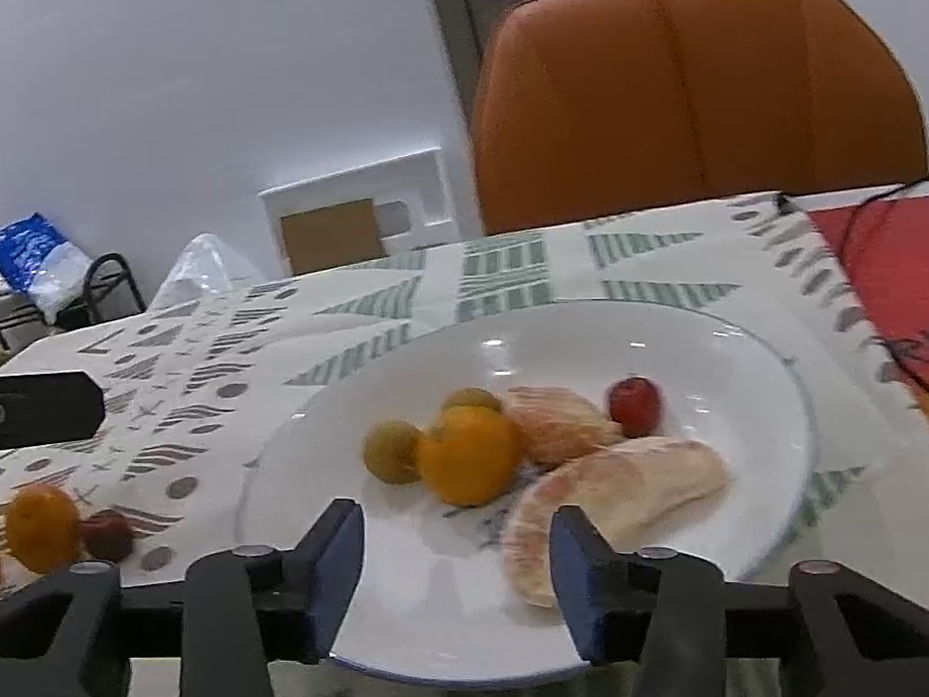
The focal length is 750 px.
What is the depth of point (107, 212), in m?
1.897
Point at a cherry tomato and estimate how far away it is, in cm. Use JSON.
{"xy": [635, 398], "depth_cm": 29.0}
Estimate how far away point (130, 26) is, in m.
1.655
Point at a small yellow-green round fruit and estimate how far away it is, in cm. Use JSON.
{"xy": [394, 439], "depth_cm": 30.3}
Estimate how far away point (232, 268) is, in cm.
174.8
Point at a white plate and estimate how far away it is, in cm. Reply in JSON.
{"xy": [433, 612], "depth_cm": 24.1}
